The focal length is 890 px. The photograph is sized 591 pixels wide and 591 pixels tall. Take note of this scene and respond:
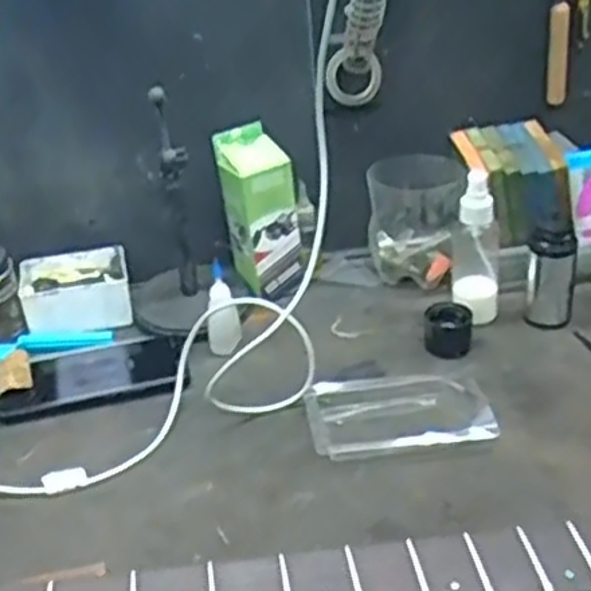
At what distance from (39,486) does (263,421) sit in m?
0.179

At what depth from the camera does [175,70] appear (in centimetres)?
81.0

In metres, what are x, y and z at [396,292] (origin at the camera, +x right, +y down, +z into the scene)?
(0.098, -0.003, 0.860)

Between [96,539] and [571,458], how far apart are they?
34.3 centimetres

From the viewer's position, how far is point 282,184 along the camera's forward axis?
81.4cm

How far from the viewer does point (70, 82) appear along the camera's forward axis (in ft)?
2.621

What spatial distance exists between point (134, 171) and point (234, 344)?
192mm

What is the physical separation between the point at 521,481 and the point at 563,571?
12.4 cm

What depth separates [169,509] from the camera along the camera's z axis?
636mm

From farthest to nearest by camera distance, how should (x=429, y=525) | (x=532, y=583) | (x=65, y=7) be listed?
1. (x=65, y=7)
2. (x=429, y=525)
3. (x=532, y=583)

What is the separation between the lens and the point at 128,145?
83.2 cm

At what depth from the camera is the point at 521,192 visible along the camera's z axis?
79.2cm

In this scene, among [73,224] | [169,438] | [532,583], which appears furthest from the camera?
[73,224]

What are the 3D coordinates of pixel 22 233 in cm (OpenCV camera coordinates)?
(-26.3, -6.0, 84.8)

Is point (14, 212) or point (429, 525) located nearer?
point (429, 525)

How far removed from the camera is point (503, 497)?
1.976 ft

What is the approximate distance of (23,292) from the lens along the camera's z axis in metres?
0.819

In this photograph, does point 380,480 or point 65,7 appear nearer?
point 380,480

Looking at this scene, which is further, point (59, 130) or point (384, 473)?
point (59, 130)

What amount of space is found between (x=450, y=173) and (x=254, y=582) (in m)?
0.484

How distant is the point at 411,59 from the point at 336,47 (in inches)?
3.53

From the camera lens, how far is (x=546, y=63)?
0.845 meters

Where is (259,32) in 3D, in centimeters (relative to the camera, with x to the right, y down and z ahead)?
(-3.2, -23.4, 79.8)
